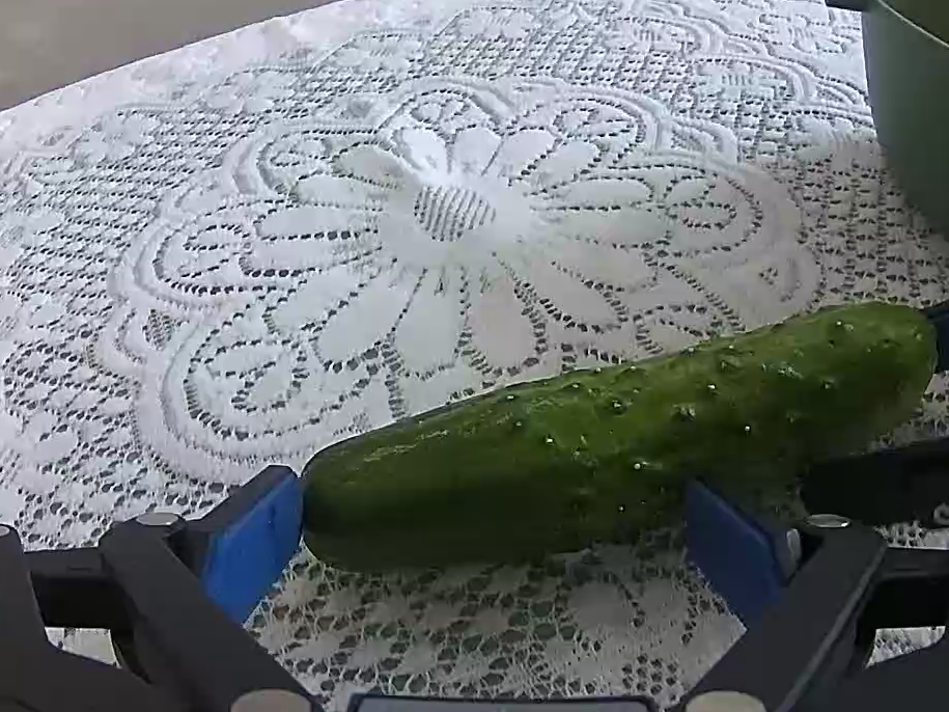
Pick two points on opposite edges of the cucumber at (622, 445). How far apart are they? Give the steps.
Physical size ~ 3.6 cm
Opposite edges: (603, 369), (643, 530)
Size in the image = sqrt((643 - 603)**2 + (530 - 369)**2) = 166 px
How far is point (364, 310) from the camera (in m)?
0.246
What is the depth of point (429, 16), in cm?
45.6
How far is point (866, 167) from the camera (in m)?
0.302
